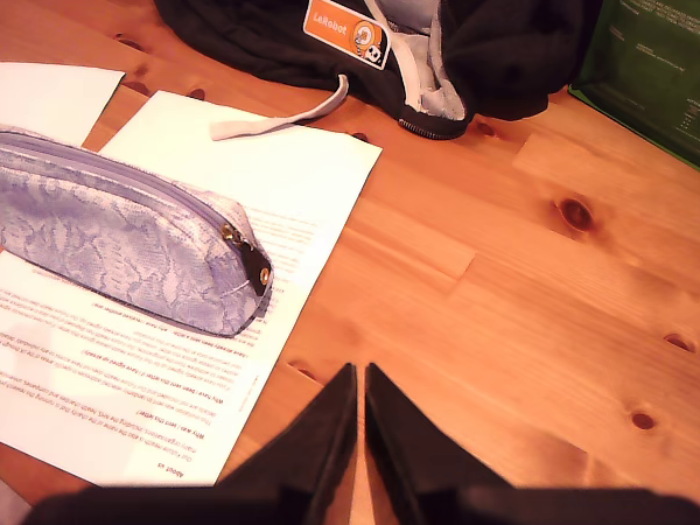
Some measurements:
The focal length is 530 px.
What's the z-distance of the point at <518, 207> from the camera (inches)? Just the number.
15.3
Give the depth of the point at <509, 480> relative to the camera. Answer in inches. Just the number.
10.7
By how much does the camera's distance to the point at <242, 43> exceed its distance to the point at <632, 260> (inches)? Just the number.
5.2
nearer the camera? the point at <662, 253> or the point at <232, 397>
point at <232, 397>
